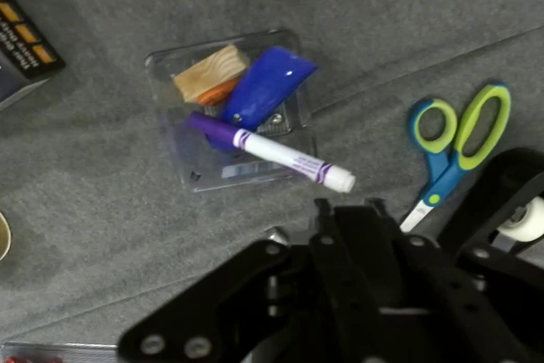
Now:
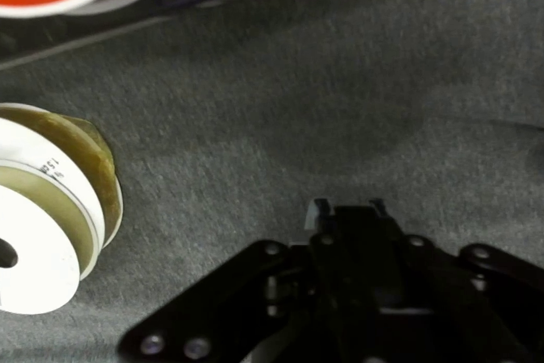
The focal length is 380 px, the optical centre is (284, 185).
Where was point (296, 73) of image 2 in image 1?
[65, 127]
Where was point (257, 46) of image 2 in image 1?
[38, 119]
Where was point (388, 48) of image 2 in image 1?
[103, 102]
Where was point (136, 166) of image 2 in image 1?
[5, 199]
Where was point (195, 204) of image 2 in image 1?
[47, 212]
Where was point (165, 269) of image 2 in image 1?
[48, 256]
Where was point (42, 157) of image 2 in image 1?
out of view
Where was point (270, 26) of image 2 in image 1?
[40, 108]
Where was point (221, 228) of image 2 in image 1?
[68, 221]
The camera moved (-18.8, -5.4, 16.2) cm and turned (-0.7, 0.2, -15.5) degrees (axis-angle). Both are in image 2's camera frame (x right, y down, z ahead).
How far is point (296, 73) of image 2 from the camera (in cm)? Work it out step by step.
Match in image 1: (65, 127)
Lens distortion: small
With the camera's turn undone = (65, 127) rotated by (0.7, -0.2, 15.5) degrees = (87, 65)
Parallax in x = 87 - 296 = -209 px
Pixels from centre = 87 - 284 = -197 px
Depth = (focal length * move right - pixels from centre * move ahead) / parallax = (380 * (-18.8) - (-197) * 16.2) / (-209) = (-7144 - (-3191.4)) / (-209) = -3952.6 / (-209) = 18.9 cm
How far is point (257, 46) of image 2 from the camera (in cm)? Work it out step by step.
Match in image 1: (38, 119)
Lens distortion: small
With the camera's turn undone = (38, 119) rotated by (0.7, -0.2, 15.5) degrees = (63, 50)
Parallax in x = 63 - 257 = -194 px
Pixels from centre = 63 - 284 = -221 px
Depth = (focal length * move right - pixels from centre * move ahead) / parallax = (380 * (-18.8) - (-221) * 16.2) / (-194) = (-7144 - (-3580.2)) / (-194) = -3563.8 / (-194) = 18.4 cm
